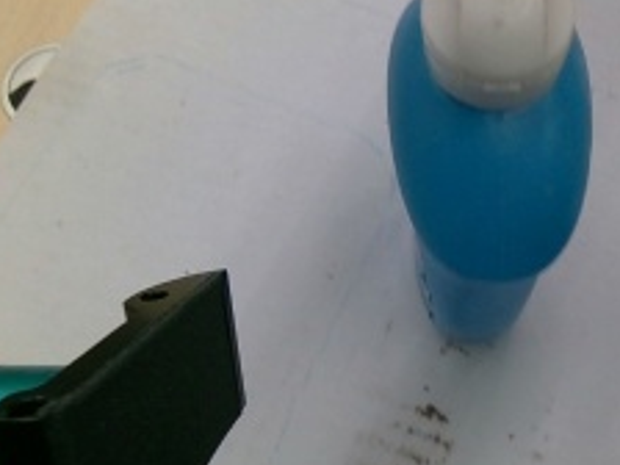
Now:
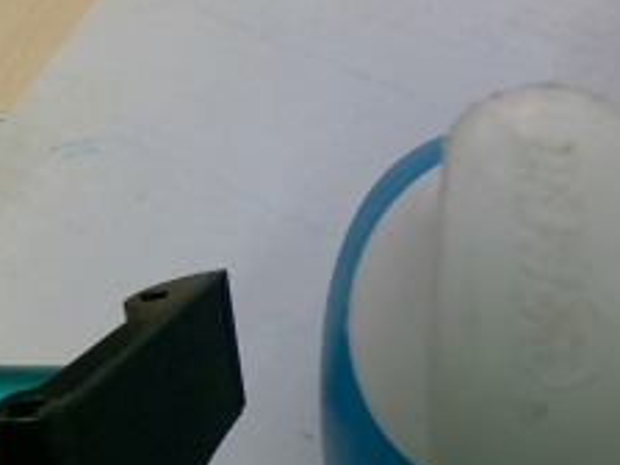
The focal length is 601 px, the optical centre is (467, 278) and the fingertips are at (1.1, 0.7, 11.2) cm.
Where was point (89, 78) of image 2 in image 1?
[130, 9]
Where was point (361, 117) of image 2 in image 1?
[356, 36]
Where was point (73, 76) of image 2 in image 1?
[117, 8]
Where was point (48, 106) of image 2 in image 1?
[98, 33]
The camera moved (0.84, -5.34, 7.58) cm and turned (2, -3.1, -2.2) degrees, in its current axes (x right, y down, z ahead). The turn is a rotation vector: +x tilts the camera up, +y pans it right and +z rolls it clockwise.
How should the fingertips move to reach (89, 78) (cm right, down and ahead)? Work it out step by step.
In image 1: (130, 9)
Lens distortion: small
Without the rotation = (130, 9) rotated by (-2, 3.1, 2.2) degrees = (186, 29)
Disparity in x = 186 - 89 = 97 px
Pixels from centre = 186 - 467 = -281 px
Depth = (focal length · move right - pixels from centre · move ahead) / disparity = (601 · 0.84 - (-281) · 7.58) / 97 = (504.84 - (-2129.98)) / 97 = 2634.82 / 97 = 27.2 cm
Right of the camera ≈ -17.3 cm
Down from the camera ≈ -9.1 cm
Offset = (right, down, depth) - fingertips = (-17.3, -9.1, 27.2) - (1.1, 0.7, 11.2) = (-18.4, -9.8, 16.0) cm
Between the fingers? no
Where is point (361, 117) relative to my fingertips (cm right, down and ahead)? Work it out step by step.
In image 1: (356, 36)
Lens distortion: small
Without the rotation = (356, 36) rotated by (-2, 3.1, 2.2) degrees = (399, 59)
Disparity in y = 59 - 117 = -58 px
Pixels from centre = 59 - 278 = -219 px
Depth = (focal length · move down - pixels from centre · move ahead) / disparity = (601 · (-5.34) - (-219) · 7.58) / (-58) = (-3209.34 - (-1660.02)) / (-58) = -1549.32 / (-58) = 26.7 cm
Right of the camera = (x - centre x) · depth / focal length = (361 - 467) · 26.7 / 601 = -4.7 cm
Down from the camera = (y - centre y) · depth / focal length = (117 - 278) · 26.7 / 601 = -7.2 cm
Offset = (right, down, depth) - fingertips = (-4.7, -7.2, 26.7) - (1.1, 0.7, 11.2) = (-5.8, -7.9, 15.5) cm
Between the fingers? no
